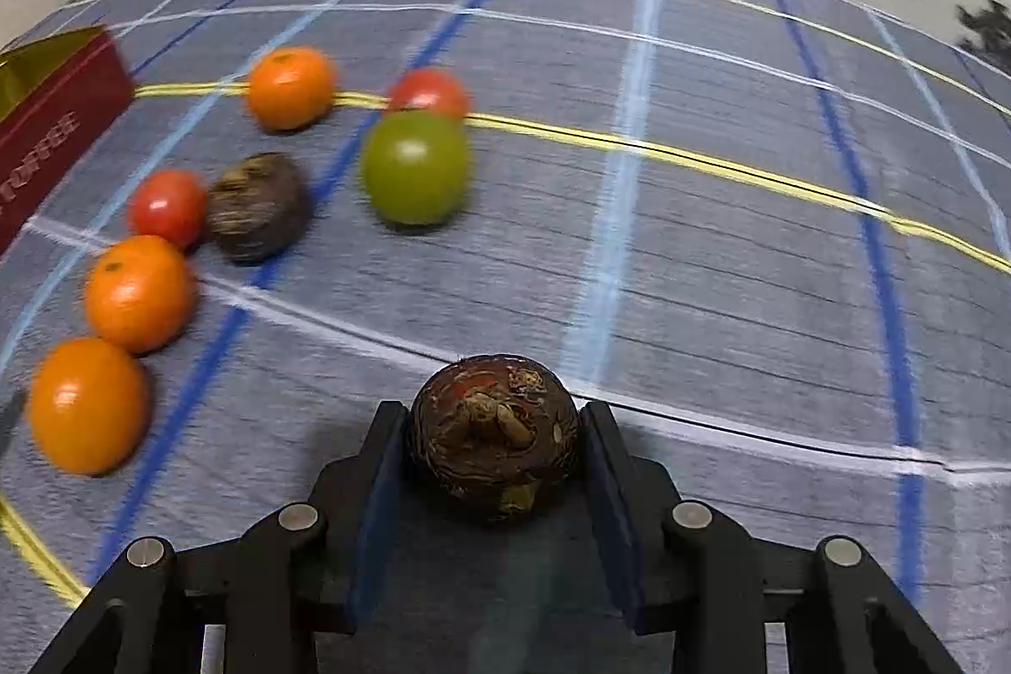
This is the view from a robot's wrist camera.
Is the gripper opening of 0.02 m wide enough to fit around the green tomato at column 416, row 158? Return a boolean.
Answer: false
Given the dark brown mottled round fruit at column 496, row 427, is the green tomato at column 416, row 158 down or up from it in the picture?
Answer: up
To get to the green tomato at column 416, row 158, which way along the depth axis does the dark brown mottled round fruit at column 496, row 427 move, closer to the camera or farther from it?
Answer: farther
Is the dark brown mottled round fruit at column 496, row 427 too wide for the jaws at an opening of 0.07 m? Return a boolean.
Answer: false
